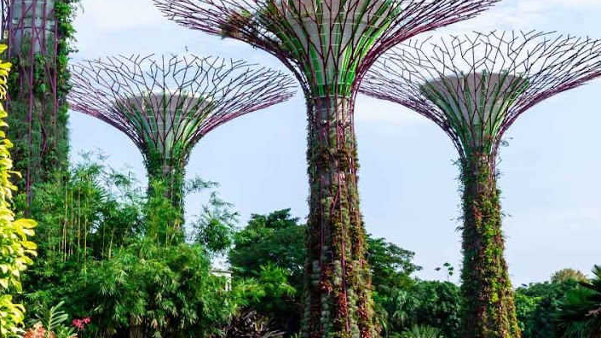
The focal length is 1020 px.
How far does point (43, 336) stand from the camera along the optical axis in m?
8.61

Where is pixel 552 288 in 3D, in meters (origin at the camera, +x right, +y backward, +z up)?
(15.48, -66.10, -7.34)

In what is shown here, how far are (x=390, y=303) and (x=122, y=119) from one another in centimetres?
1690

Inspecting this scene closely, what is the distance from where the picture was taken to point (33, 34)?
18871mm

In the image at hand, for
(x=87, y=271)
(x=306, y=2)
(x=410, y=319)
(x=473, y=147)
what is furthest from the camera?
(x=410, y=319)

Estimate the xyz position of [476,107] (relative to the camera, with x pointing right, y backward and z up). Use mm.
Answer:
(6384, -38175, 2287)

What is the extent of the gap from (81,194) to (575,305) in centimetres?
980

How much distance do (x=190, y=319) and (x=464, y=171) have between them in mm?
21139

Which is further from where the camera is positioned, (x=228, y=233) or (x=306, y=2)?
(x=306, y=2)

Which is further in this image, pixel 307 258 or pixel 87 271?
pixel 307 258

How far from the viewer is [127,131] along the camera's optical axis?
41.6m

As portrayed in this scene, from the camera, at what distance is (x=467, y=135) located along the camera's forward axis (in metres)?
38.4

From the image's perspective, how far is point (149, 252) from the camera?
62.2 ft

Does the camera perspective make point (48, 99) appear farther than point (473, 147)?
No

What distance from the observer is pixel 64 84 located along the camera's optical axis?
63.3ft

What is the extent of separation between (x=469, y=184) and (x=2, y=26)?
22.9m

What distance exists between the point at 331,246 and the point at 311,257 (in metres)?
0.72

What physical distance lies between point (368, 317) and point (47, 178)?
481 inches

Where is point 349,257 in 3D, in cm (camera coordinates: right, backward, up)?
(129, -2798, -235)

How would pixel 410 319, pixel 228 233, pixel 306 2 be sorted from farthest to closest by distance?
pixel 410 319, pixel 306 2, pixel 228 233

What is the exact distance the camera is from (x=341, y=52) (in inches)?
1107

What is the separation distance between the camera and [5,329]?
8.22 meters

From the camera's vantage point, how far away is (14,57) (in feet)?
61.7
